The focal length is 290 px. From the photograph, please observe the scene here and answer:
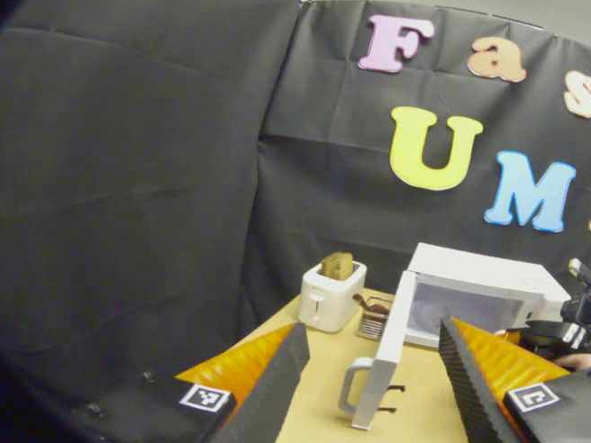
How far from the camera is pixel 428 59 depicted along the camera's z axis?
90.7cm

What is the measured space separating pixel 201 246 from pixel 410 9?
1428 mm

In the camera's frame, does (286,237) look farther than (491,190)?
Yes

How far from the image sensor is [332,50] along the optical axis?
3.399ft

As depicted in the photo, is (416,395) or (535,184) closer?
(416,395)

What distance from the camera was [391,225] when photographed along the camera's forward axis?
3.434ft

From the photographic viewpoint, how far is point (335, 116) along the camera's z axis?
1057 mm

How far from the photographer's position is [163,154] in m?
0.757

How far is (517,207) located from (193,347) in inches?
55.18

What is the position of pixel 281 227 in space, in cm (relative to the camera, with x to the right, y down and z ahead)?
(-5.8, 2.7, 117.4)

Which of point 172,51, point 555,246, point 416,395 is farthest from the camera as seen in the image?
point 555,246

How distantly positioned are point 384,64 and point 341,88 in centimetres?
21.8

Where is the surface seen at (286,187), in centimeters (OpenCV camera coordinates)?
(-4.0, -15.0, 113.8)

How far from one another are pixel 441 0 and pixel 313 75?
233.6cm

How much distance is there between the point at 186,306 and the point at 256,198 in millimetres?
562

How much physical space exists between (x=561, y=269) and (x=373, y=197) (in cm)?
90.5

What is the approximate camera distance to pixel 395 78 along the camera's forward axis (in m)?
0.963

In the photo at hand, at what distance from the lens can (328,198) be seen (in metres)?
1.103

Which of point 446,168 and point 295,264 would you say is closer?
point 446,168

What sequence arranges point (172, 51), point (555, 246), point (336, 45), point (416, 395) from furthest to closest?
point (336, 45), point (555, 246), point (172, 51), point (416, 395)

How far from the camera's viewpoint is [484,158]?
2.907 feet

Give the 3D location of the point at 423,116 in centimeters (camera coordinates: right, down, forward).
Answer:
(46.8, -45.2, 93.5)

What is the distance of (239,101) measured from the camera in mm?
943
